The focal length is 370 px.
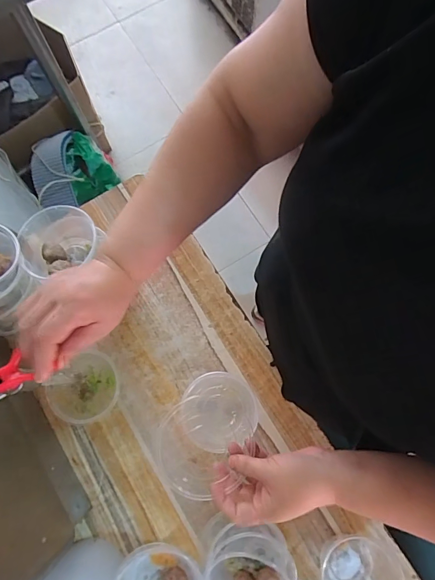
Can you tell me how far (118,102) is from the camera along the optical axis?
1694 millimetres

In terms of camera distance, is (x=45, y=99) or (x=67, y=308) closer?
(x=67, y=308)

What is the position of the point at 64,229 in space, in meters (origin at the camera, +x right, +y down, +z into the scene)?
(-0.230, -0.088, 0.558)

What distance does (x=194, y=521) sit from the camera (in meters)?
0.526

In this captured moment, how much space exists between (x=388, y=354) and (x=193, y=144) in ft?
0.915

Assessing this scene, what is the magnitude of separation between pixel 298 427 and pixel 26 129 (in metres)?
1.210

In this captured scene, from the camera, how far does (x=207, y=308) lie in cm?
62.4

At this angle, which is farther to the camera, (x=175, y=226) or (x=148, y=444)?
(x=148, y=444)

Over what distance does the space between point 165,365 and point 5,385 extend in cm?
28.9

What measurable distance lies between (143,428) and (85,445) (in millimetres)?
94

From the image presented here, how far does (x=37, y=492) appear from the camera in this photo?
1.424ft

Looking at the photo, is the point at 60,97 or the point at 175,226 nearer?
the point at 175,226

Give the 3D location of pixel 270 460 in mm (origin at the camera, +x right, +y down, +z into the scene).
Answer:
(55, 181, 389)

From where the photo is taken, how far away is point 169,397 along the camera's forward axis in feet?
1.938

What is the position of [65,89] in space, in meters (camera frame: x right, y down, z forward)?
(-0.464, -0.606, 1.165)

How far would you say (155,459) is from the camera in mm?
560

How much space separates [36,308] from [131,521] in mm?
400

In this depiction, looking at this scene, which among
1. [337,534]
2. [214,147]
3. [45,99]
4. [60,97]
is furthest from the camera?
[45,99]

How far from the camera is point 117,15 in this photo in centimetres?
195.4

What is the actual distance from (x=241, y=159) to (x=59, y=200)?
0.935 m

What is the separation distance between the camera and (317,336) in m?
0.394

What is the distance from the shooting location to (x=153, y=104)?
1695 mm

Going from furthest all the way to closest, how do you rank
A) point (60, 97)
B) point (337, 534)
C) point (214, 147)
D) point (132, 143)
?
point (132, 143), point (60, 97), point (337, 534), point (214, 147)
